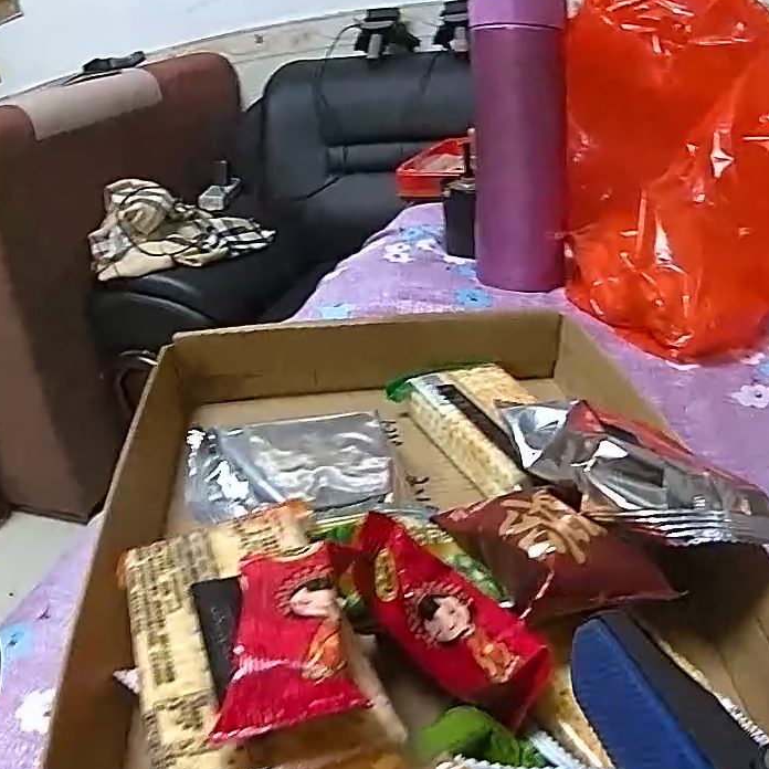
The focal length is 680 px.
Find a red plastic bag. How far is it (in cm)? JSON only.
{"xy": [722, 207], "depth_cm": 30.9}
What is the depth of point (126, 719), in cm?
19.5
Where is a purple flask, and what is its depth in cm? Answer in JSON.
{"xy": [519, 2], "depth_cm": 35.3}
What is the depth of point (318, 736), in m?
0.130
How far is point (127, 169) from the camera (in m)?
1.422
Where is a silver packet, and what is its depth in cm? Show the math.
Pixel: (329, 461)
Edges: (184, 476), (395, 458)
Span in the image = sqrt((395 - 184)^2 + (476 - 458)^2) = 212 px
Real span: about 8.0 cm
Depth = focal length * real span / span in the image = 680 * 8.0 / 212 = 25.7 cm
